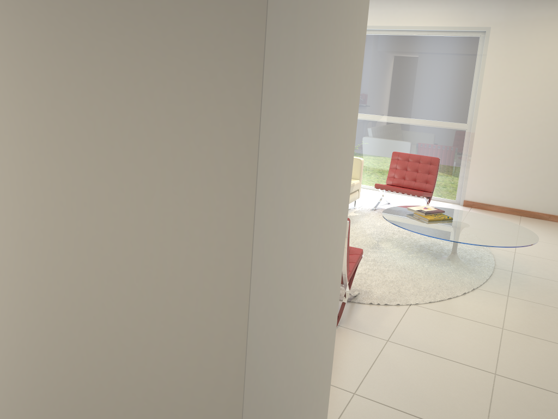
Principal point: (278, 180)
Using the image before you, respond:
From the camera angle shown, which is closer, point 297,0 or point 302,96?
point 297,0

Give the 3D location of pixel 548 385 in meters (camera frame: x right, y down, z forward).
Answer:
(1.67, 1.27, 2.99)

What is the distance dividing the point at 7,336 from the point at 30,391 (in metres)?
0.25

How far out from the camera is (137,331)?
1674 millimetres

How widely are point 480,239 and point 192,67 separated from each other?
3903 millimetres

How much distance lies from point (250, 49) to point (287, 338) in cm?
102

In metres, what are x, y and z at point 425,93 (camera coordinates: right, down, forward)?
(2.33, -1.39, 7.68)

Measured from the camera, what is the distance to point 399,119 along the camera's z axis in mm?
7929

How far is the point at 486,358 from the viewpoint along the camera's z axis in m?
3.25

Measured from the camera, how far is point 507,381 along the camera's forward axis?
300 centimetres

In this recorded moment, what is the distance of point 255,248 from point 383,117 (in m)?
6.99

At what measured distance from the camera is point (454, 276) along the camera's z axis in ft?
15.2

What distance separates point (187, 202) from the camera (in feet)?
4.87

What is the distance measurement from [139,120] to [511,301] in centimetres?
381

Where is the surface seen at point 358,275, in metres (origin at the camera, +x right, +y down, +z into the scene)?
(0.75, 0.88, 4.50)

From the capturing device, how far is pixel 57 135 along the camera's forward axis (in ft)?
5.64

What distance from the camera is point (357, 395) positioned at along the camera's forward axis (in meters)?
2.76

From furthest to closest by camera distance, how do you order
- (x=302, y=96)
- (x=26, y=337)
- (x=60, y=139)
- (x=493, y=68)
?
1. (x=493, y=68)
2. (x=26, y=337)
3. (x=60, y=139)
4. (x=302, y=96)

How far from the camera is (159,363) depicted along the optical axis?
5.40 feet

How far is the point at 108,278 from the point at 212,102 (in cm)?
77

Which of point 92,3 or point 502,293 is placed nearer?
point 92,3

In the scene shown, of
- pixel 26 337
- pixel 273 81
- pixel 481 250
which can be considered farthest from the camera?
pixel 481 250

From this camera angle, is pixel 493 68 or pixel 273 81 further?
pixel 493 68
